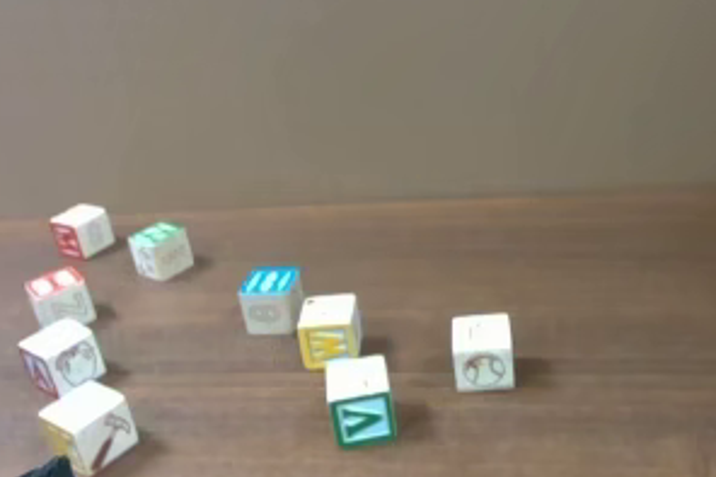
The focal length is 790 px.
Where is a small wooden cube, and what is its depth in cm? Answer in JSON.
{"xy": [90, 427], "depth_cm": 36.8}
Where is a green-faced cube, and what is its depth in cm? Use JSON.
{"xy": [359, 400], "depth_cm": 36.9}
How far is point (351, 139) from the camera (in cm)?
62.3
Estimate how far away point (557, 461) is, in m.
0.356
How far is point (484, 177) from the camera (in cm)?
62.8
